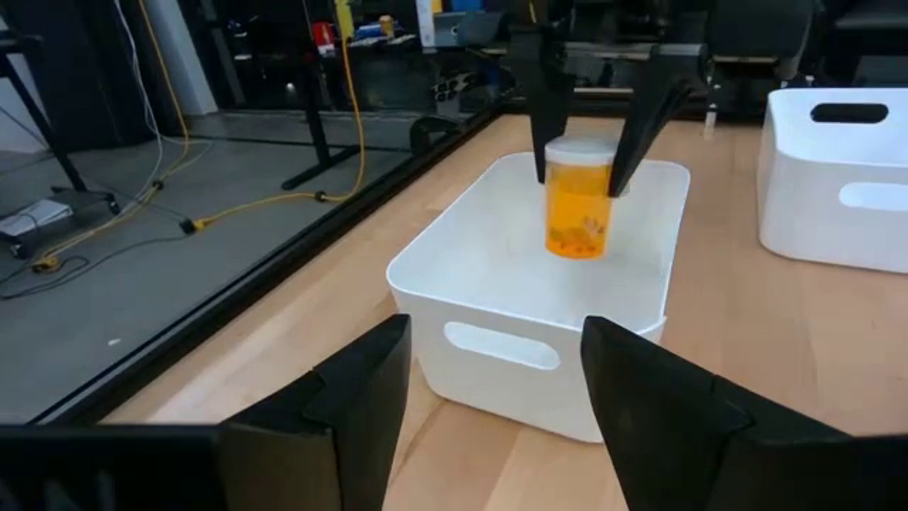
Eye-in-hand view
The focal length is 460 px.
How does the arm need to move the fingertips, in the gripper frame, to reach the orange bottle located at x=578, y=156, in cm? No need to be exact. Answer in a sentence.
Relative to the gripper's fingertips, the orange bottle is positioned 6 centimeters to the right, 2 centimeters up and 17 centimeters forward.
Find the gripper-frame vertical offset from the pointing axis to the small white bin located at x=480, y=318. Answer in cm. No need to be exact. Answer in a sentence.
The up/down move of the end effector in its own frame that lines it up with the small white bin located at x=480, y=318 is 4 centimeters down.
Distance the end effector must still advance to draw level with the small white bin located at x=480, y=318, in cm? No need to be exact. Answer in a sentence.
Measured along the approach axis, the fingertips are short of the small white bin located at x=480, y=318 by 9 centimeters.
